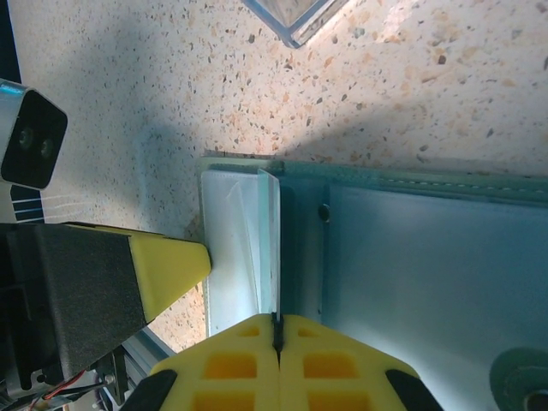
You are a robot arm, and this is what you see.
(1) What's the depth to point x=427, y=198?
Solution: About 0.089 metres
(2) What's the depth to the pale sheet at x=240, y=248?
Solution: About 0.155 metres
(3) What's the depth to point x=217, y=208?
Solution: About 0.164 metres
